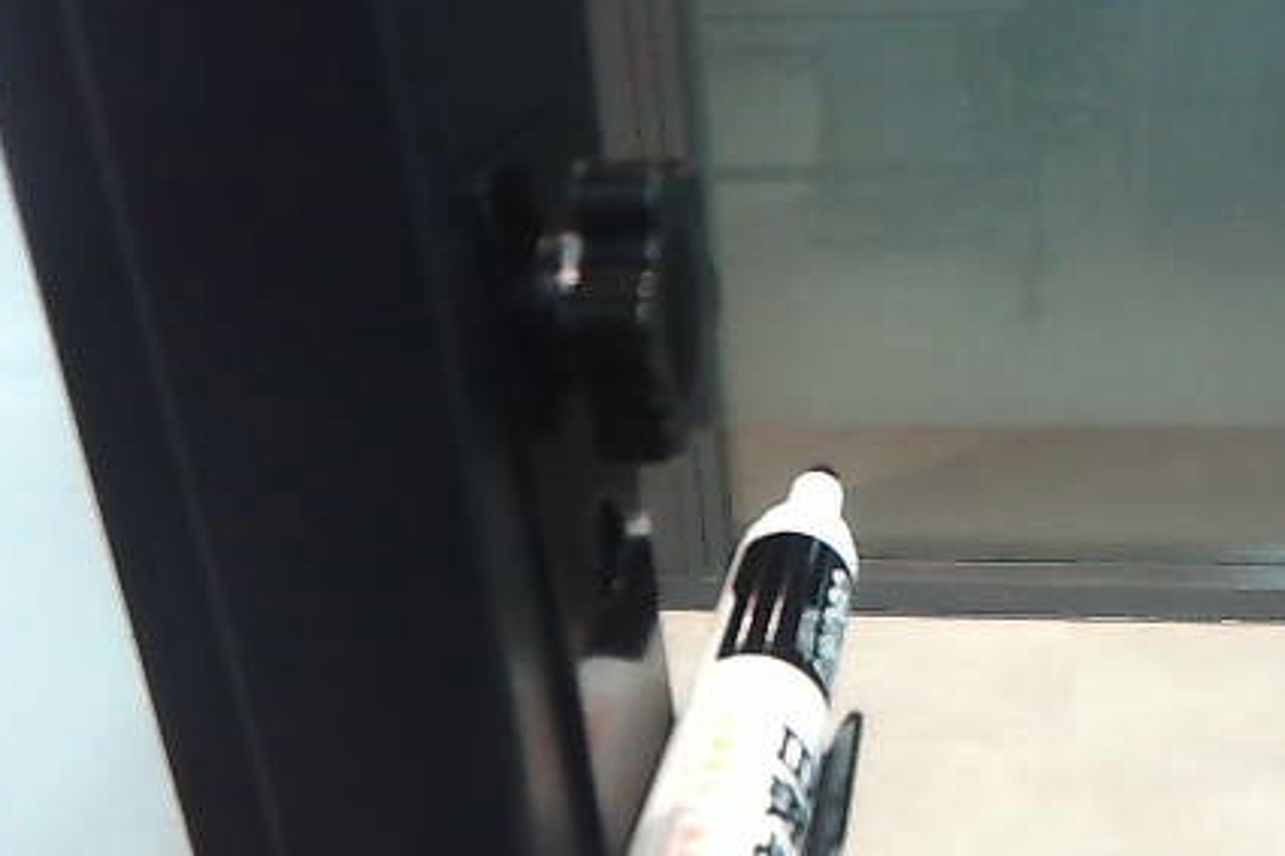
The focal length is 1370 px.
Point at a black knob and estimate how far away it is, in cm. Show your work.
Location: (624, 273)
Endpoints: (615, 162), (642, 460)
Apparent size = √((642 - 615)² + (460 - 162)²) = 299 px
Physical size ≈ 2.0 cm
Depth = focal length × physical size / apparent size = 1370 × 2.0 / 299 = 9.2 cm
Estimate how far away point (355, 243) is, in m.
0.079
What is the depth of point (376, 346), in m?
0.081
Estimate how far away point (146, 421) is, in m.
0.089
